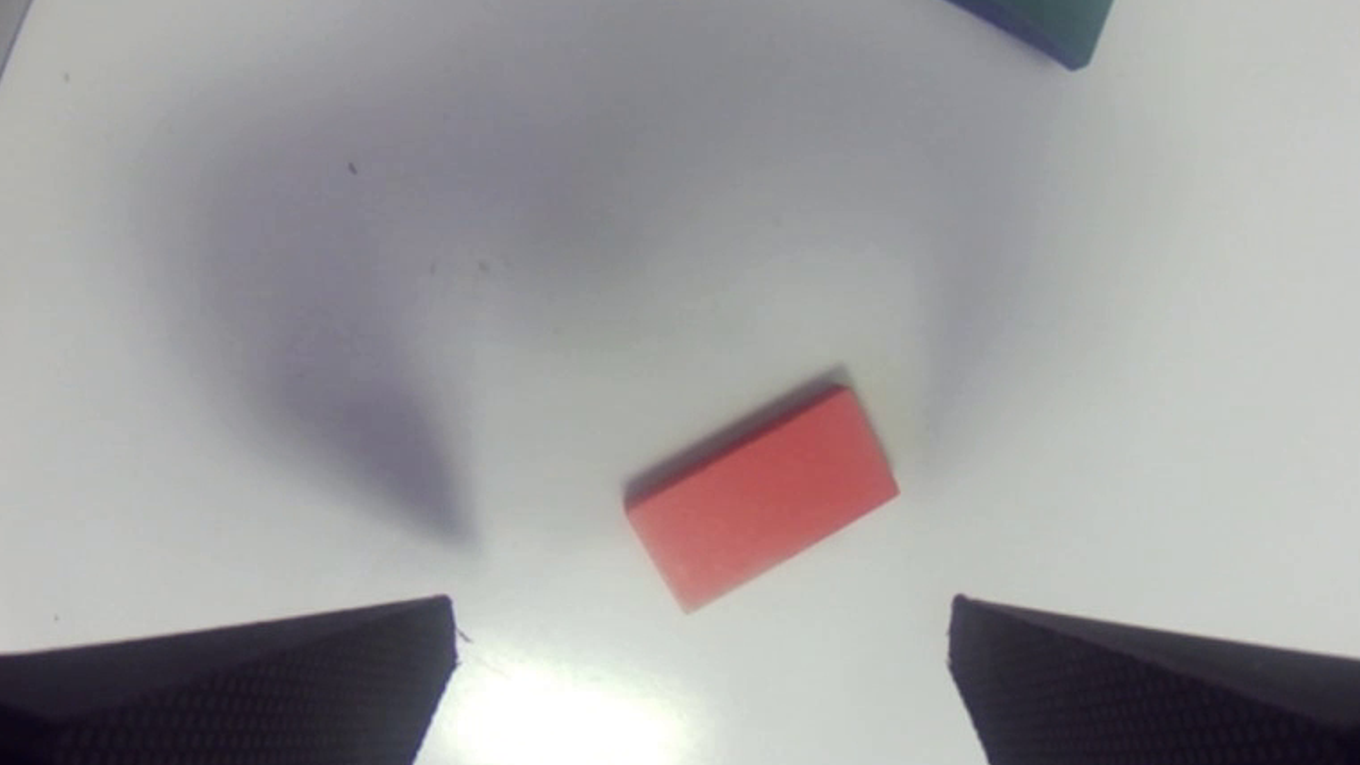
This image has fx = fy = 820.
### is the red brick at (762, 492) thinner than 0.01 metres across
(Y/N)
N

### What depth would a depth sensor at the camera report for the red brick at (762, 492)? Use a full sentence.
The distance from the camera to the red brick at (762, 492) is 0.133 metres.

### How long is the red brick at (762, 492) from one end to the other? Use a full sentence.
The length of the red brick at (762, 492) is about 0.042 metres.

